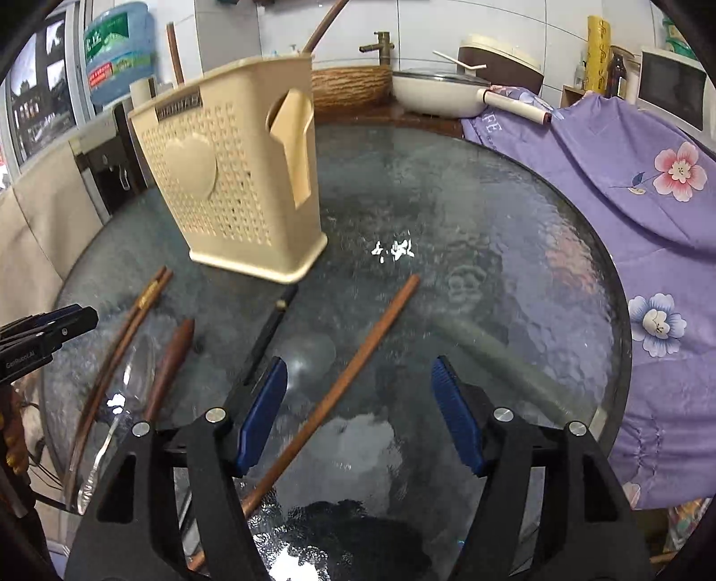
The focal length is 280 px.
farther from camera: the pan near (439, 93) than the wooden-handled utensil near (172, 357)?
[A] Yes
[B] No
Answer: A
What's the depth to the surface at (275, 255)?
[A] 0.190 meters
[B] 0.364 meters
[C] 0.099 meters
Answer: A
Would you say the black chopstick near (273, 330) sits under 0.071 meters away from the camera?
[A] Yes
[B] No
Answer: B
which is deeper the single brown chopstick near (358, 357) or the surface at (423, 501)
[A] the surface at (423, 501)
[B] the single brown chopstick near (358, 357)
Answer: B
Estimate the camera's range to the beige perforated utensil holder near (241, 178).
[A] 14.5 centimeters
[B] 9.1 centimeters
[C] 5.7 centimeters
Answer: A
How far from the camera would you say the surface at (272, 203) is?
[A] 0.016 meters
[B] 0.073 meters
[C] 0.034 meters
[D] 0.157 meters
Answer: D
